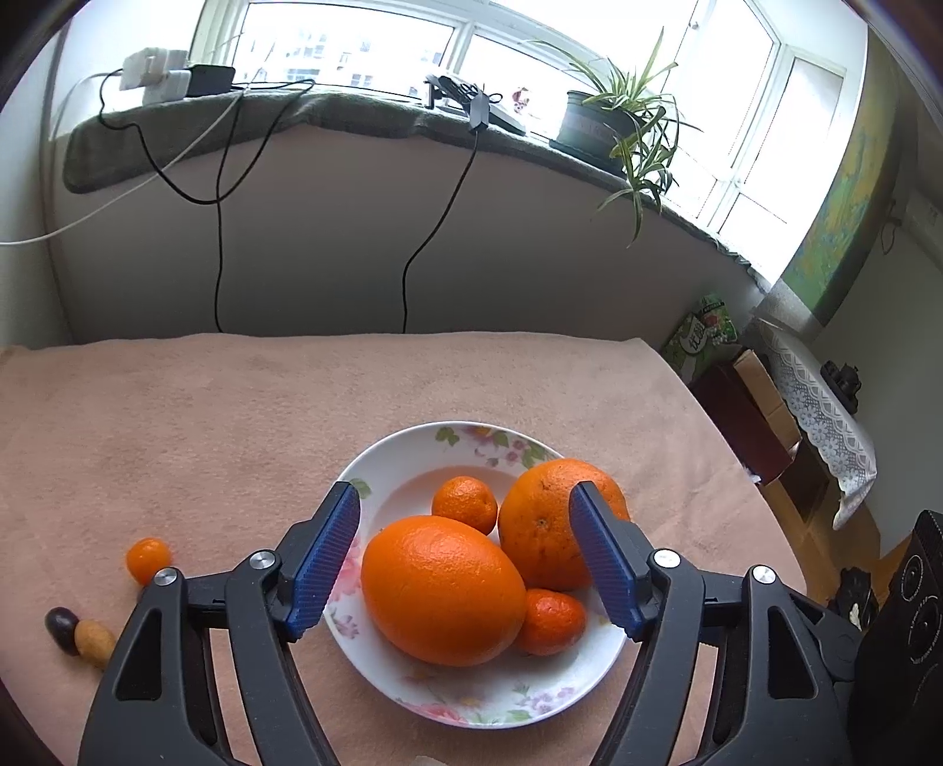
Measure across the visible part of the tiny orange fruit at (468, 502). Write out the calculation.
Actual size ≈ 3.5 cm
Endpoints: (437, 490), (497, 513)
Apparent size = √((497 - 437)² + (513 - 490)²) = 64 px
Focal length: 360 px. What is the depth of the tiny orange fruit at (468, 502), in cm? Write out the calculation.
Distance = focal length × actual size / apparent size = 360 × 3.5 / 64 = 19.7 cm
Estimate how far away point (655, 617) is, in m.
0.059
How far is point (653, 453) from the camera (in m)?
0.314
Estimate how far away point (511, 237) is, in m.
0.441
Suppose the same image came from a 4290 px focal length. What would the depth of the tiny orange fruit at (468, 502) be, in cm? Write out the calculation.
Distance = focal length × actual size / apparent size = 4290 × 3.5 / 64 = 234.6 cm
